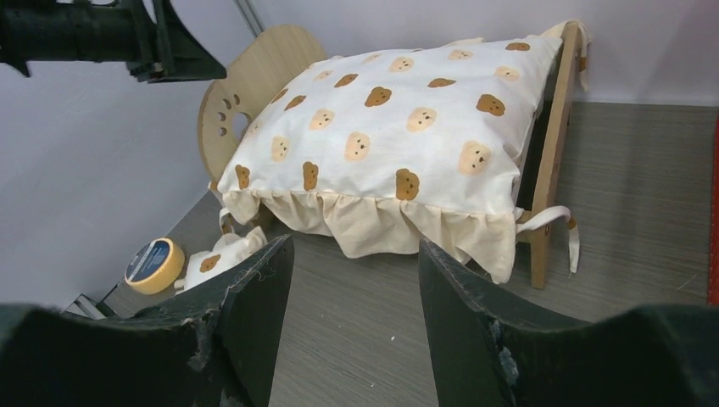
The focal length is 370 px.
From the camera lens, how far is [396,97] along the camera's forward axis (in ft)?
1.535

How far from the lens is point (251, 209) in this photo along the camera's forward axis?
593 mm

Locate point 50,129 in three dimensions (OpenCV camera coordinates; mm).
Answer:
(-576, -140, 671)

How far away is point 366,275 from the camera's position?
55.8 centimetres

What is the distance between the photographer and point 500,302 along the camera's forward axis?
0.270 ft

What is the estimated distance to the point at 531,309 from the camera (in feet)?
0.258

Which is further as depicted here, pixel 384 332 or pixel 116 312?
pixel 116 312

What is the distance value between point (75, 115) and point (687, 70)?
1055mm

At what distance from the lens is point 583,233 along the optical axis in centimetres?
48.1

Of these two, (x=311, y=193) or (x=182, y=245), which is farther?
(x=182, y=245)

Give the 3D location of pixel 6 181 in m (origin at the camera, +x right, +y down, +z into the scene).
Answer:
(-0.625, -0.042, 0.639)

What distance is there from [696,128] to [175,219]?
3.175ft

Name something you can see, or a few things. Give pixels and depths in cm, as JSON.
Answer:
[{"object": "cushion", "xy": [398, 127], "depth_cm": 43.3}]

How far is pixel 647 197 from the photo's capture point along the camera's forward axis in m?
0.483

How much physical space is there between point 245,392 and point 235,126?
59.8cm

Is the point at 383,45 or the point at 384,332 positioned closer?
the point at 384,332

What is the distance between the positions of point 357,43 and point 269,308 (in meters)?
0.835

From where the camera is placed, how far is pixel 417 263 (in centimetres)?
54.1
